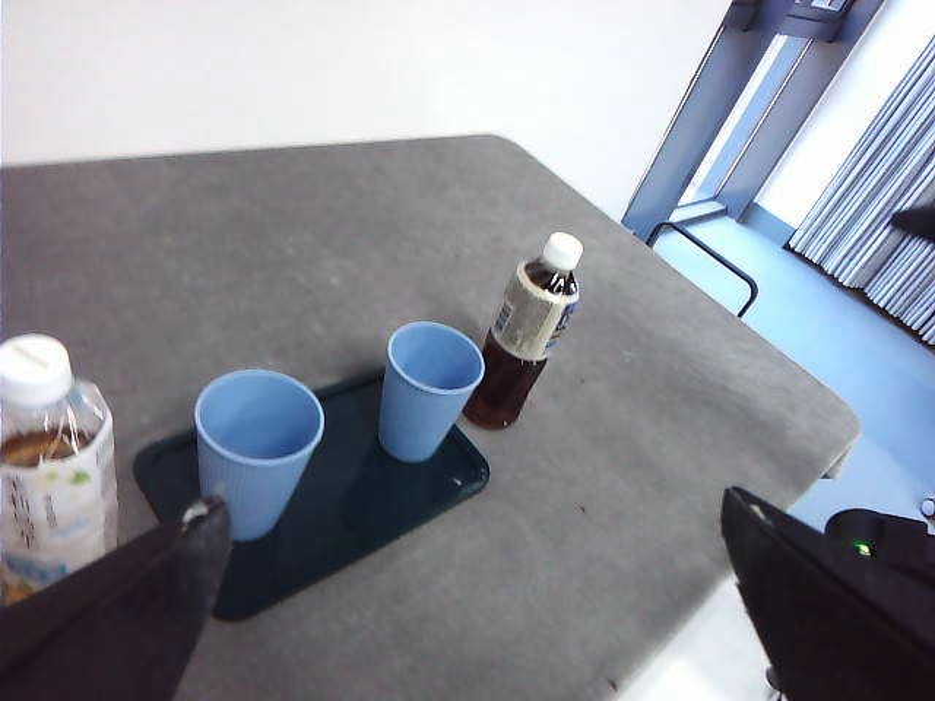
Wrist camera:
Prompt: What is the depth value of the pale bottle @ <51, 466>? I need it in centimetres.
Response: Somewhere near 31.6 cm.

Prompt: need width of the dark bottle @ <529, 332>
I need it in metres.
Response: Somewhere near 0.057 m.

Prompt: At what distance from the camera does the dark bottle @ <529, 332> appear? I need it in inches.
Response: The dark bottle @ <529, 332> sits about 22.7 in away.

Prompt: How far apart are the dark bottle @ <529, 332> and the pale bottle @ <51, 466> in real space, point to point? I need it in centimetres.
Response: That's roughly 36.5 cm.

